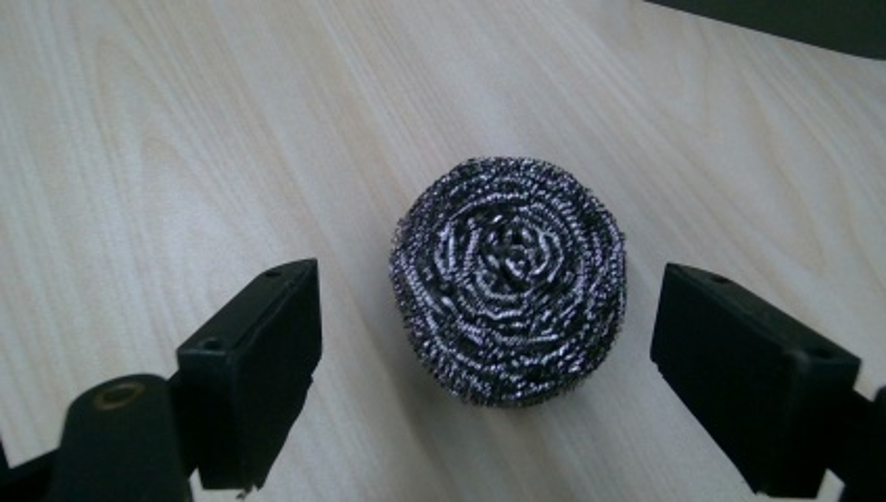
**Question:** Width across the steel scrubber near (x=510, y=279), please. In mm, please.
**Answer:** Roughly 55 millimetres.

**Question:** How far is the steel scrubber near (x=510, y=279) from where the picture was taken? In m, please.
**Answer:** Roughly 0.101 metres.

